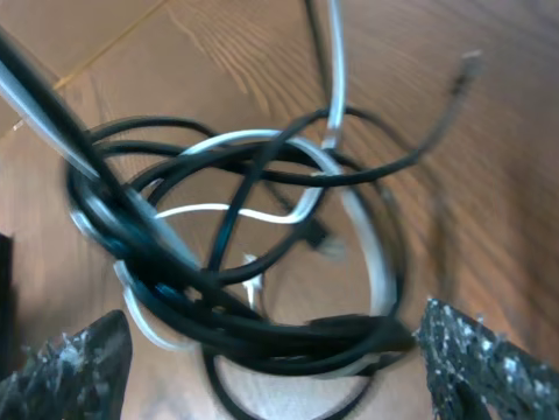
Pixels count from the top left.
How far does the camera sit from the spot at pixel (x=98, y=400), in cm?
Close to 8.0cm.
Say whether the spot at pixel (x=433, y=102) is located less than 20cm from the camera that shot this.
No
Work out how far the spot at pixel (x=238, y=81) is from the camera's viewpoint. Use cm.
Around 48.1cm.
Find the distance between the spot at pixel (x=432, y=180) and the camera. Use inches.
I'd say 11.5in.
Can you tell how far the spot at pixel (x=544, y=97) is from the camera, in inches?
Approximately 11.4in.
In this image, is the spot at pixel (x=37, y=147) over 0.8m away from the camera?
No
